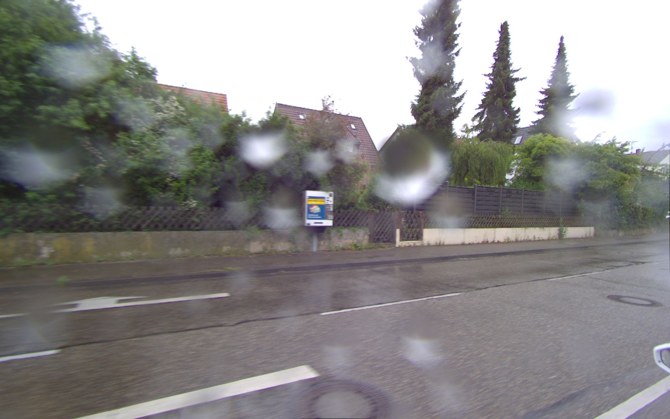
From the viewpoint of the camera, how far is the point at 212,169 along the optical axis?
952 cm

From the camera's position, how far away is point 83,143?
7.89 meters

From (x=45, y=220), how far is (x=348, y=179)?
8.30 metres

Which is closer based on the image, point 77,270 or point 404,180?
point 77,270

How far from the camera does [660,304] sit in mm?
5841

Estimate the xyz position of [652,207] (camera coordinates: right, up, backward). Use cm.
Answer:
(2323, 34, -2535)

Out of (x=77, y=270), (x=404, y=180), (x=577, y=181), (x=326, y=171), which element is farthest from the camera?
(x=577, y=181)

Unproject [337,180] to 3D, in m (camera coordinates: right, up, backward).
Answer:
(0.00, 1.07, -12.30)

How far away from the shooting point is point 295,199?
1219 centimetres

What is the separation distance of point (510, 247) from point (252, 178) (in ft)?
32.2

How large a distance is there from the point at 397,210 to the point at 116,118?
8926mm

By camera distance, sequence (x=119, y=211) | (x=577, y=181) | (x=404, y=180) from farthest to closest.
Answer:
(x=577, y=181), (x=404, y=180), (x=119, y=211)

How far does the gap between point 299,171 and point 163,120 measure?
397 cm

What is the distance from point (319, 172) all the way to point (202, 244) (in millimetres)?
4064

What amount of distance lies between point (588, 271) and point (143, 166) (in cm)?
1134

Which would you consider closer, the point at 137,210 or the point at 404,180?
the point at 137,210

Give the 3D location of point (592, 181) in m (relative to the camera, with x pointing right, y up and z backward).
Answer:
(13.62, 1.55, -18.39)

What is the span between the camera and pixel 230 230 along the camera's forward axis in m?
9.54

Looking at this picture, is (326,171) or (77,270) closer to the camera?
(77,270)

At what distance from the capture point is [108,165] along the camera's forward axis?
822 cm

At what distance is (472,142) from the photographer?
70.1 feet

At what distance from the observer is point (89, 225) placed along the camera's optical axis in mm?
7938

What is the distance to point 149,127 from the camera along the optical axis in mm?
8760
